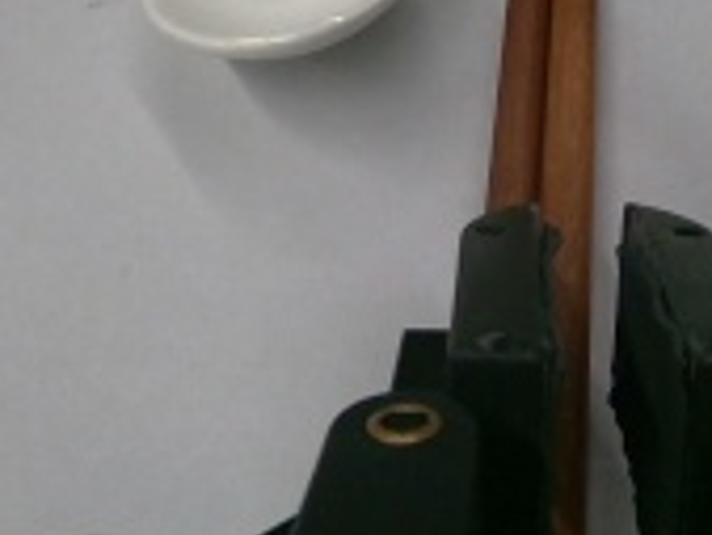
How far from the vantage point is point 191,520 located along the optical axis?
0.122 meters

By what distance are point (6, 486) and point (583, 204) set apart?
84 millimetres

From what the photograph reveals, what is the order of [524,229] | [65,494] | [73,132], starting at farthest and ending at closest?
1. [73,132]
2. [65,494]
3. [524,229]

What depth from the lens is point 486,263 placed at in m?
0.085

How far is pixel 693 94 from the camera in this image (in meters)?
0.131

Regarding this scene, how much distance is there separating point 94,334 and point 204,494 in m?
0.028

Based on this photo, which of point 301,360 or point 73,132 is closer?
point 301,360

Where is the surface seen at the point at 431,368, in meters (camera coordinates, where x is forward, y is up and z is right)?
(0.083, -0.009, 0.007)

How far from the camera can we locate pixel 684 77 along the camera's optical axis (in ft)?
0.434

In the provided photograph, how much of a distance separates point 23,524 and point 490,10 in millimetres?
99

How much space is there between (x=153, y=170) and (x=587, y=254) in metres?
0.068

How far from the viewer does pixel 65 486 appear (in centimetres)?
12.7

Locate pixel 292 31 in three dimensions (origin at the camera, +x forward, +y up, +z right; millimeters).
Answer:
(121, 31, -8)

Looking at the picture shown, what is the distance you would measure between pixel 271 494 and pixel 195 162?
51 millimetres

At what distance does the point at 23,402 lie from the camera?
13.2 centimetres

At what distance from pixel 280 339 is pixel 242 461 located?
0.055ft

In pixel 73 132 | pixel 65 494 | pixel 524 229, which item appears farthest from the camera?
pixel 73 132

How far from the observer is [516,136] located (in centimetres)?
13.1

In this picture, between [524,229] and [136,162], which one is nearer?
[524,229]

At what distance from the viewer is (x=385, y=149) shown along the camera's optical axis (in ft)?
0.449

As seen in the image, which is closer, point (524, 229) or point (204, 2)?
point (524, 229)

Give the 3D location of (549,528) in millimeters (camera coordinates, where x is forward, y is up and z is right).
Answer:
(76, -22, 16)

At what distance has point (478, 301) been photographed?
0.079m
